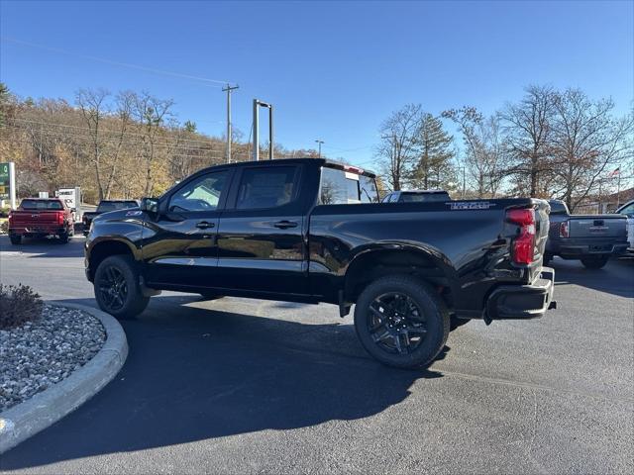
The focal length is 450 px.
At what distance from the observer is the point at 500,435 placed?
3.05 meters

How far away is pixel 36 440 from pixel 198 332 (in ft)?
8.56

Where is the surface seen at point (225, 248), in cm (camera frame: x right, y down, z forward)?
(-105, 13, 516)

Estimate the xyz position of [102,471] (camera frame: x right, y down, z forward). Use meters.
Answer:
(-1.25, 1.37, 2.62)

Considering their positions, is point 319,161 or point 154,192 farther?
point 154,192

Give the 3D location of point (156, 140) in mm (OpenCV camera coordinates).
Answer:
(-19357, -11733, 54000)

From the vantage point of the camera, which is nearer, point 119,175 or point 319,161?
point 319,161

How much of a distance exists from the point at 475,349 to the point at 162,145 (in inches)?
2268

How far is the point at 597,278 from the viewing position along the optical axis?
1006 centimetres

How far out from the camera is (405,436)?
9.97ft

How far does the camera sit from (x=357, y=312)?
440 centimetres

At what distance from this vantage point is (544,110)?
29.1m

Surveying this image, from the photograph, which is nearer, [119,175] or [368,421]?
[368,421]

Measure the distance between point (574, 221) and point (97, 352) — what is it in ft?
33.2

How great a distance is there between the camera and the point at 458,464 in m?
2.72

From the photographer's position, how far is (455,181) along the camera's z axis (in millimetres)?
49656

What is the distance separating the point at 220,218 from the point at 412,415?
9.91ft

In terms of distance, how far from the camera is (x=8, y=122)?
2274 inches

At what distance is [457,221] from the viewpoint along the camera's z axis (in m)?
3.91

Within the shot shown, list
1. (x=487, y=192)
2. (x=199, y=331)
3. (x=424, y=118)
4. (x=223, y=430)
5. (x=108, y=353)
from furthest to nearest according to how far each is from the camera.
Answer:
(x=424, y=118) > (x=487, y=192) > (x=199, y=331) > (x=108, y=353) > (x=223, y=430)

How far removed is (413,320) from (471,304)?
575 millimetres

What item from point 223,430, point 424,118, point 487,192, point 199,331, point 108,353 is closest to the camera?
point 223,430

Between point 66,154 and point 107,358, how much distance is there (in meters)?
61.2
